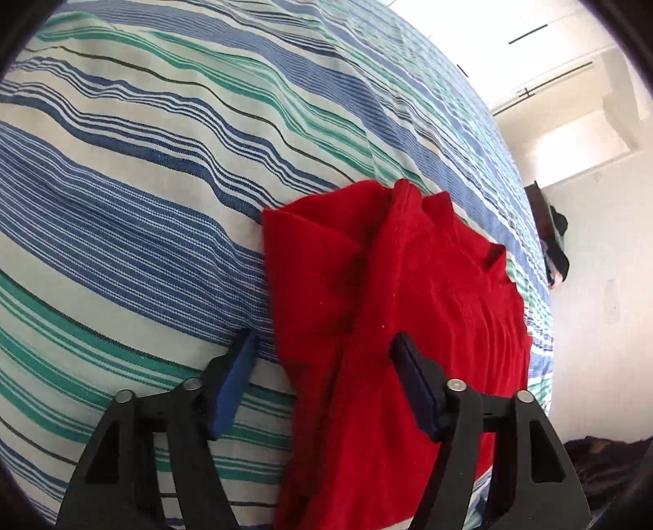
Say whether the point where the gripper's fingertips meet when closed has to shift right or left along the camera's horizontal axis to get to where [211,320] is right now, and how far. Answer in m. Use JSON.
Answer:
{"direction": "left", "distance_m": 0.045}

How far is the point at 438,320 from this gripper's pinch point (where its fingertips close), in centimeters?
7.3

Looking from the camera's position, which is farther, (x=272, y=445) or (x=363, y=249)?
(x=363, y=249)

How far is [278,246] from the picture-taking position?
10.8 cm

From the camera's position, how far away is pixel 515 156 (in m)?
2.191

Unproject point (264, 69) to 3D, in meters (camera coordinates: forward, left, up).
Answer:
(0.142, 0.046, 0.151)

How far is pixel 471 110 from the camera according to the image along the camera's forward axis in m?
0.556

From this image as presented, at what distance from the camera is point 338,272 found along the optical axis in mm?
113

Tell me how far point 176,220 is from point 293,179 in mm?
70

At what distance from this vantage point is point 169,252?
0.088 meters

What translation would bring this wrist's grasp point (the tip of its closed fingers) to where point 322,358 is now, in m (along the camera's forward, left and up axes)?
(-0.030, 0.001, -0.003)

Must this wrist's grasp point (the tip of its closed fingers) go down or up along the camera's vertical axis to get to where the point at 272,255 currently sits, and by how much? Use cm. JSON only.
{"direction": "up", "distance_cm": 4.1}

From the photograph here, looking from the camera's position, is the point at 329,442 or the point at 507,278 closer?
the point at 329,442

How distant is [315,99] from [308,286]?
0.155 metres

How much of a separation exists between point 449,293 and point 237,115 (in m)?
0.188

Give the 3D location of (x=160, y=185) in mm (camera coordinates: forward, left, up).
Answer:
(90, 73, 37)

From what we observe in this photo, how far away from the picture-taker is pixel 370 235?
0.431ft

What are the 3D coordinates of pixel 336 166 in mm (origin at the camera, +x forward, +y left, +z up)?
(155, -8, 67)

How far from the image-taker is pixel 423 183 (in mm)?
216

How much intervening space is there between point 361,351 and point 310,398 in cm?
3.0

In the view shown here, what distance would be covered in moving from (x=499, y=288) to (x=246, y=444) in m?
0.307

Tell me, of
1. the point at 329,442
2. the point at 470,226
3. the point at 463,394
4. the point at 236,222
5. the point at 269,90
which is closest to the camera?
the point at 463,394

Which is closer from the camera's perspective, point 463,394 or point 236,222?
point 463,394

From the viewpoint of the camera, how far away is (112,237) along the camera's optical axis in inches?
2.95

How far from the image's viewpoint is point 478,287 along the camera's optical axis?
0.212 metres

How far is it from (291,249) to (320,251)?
0.013 m

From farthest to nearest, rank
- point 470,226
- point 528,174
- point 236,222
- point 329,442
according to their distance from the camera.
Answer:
point 528,174 → point 470,226 → point 236,222 → point 329,442
